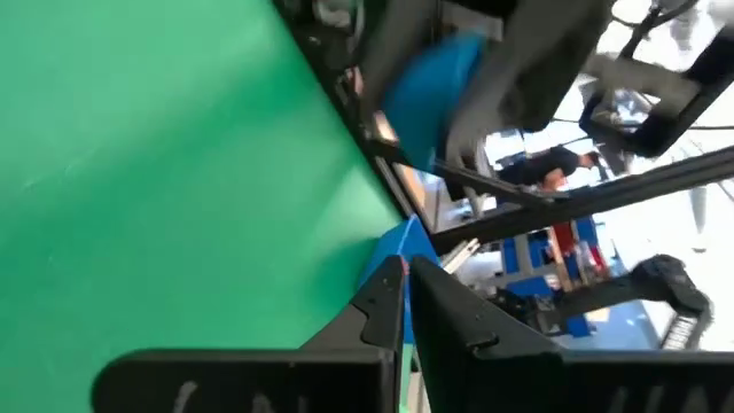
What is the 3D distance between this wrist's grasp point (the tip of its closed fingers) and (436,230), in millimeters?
599

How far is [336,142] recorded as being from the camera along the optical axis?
1.668 feet

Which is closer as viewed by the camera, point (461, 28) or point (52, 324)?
point (461, 28)

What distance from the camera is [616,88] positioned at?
159mm

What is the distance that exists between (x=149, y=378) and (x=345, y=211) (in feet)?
1.448

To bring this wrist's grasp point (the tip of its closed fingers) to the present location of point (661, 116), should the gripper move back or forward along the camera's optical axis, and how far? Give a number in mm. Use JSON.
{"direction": "forward", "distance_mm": 46}

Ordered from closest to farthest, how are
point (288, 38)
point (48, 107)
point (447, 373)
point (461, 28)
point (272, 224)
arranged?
point (447, 373)
point (461, 28)
point (48, 107)
point (272, 224)
point (288, 38)

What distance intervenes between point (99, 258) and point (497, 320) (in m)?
0.229

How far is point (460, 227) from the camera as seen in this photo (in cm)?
64.8

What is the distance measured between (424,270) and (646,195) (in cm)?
59.9

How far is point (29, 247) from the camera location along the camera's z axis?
184 millimetres

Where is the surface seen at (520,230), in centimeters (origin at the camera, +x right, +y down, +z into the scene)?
(24.9, 3.3, 61.5)

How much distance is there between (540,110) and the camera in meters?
0.153

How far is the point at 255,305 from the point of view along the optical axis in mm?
301

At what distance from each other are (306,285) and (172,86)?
0.209 metres

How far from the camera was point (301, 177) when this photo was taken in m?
0.412

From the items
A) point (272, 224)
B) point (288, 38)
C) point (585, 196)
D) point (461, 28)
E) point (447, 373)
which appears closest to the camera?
point (447, 373)

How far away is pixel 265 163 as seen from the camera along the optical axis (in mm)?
364

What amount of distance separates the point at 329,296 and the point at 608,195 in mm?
447

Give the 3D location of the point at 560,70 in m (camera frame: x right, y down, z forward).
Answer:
(0.073, -0.053, 0.141)

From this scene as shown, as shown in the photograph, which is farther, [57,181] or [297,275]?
[297,275]

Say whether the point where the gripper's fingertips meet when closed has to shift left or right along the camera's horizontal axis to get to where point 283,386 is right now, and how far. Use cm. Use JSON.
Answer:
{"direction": "left", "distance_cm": 1.8}

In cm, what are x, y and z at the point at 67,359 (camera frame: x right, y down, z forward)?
(-15.2, 7.5, 18.4)

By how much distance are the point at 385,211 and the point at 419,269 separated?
496 millimetres

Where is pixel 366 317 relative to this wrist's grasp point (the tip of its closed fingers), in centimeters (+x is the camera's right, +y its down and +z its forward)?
(-1.1, 0.0, -4.2)

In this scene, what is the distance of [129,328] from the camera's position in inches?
8.40

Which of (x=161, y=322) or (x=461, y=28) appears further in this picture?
(x=161, y=322)
